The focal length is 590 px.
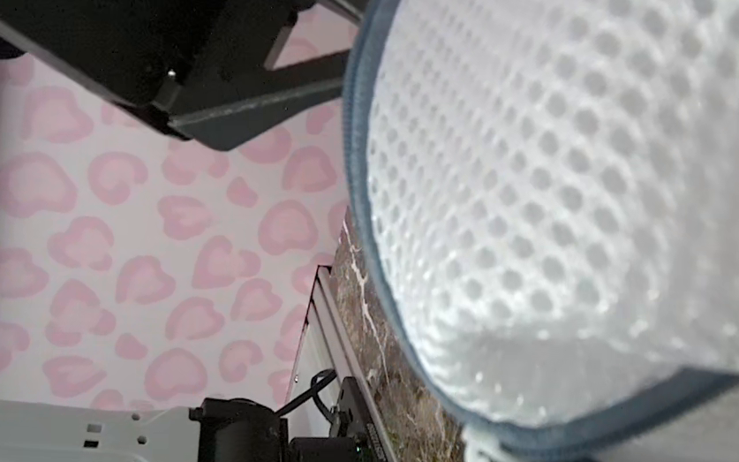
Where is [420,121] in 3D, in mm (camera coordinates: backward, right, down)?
(-81, 8, -14)

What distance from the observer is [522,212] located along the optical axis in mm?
68

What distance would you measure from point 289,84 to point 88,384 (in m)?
0.725

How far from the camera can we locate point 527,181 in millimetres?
68

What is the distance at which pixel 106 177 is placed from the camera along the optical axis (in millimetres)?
713

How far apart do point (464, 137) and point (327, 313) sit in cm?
67.1

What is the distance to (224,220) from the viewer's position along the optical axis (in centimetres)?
75.8

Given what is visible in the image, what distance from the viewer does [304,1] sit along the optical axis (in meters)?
0.171

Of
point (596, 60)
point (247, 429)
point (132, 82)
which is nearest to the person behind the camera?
point (596, 60)

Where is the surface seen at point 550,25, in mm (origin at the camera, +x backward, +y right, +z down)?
(-66, 21, -22)

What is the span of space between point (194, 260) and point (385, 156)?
713 millimetres

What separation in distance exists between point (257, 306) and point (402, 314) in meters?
0.738

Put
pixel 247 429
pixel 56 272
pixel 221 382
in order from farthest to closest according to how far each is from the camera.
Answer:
pixel 221 382
pixel 56 272
pixel 247 429

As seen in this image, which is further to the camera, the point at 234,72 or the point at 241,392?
the point at 241,392

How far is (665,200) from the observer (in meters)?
0.058

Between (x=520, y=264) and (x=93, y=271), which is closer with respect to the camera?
(x=520, y=264)

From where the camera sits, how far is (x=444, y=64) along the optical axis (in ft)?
0.259

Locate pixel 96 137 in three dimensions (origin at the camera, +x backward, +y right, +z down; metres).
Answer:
(-0.696, -0.285, -0.095)

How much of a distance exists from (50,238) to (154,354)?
17.6 centimetres

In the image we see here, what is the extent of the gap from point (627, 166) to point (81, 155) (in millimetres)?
723

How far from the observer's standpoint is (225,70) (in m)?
0.175

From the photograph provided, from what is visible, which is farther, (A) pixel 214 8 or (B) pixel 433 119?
(A) pixel 214 8

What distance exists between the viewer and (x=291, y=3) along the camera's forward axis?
0.173 m
